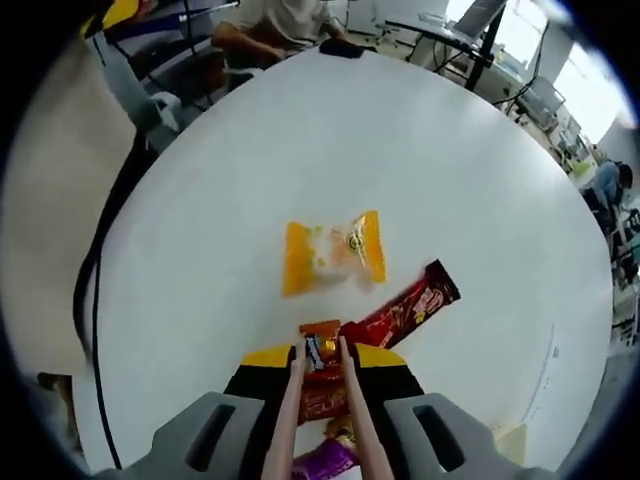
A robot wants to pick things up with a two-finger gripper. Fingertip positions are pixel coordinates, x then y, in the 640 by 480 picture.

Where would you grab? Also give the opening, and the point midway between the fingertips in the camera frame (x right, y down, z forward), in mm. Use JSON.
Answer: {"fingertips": [[329, 221], [335, 296]], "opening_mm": 57, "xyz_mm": [6, 7, 152]}

